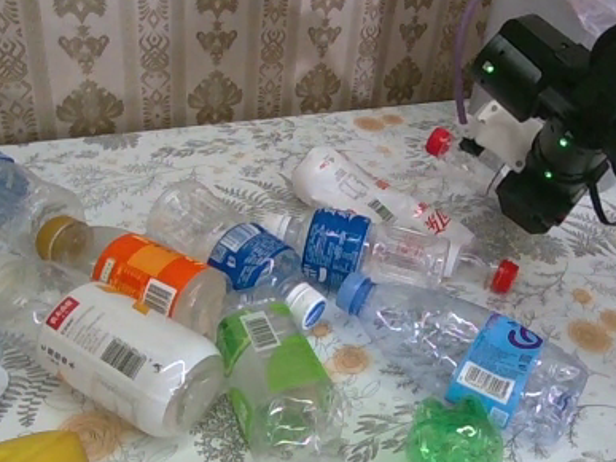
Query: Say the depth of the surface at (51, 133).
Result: 69.9 cm.
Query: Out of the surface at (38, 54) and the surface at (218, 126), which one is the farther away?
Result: The surface at (218, 126).
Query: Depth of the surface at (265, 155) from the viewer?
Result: 71.5 cm.
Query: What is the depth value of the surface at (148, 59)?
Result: 70.1 cm.
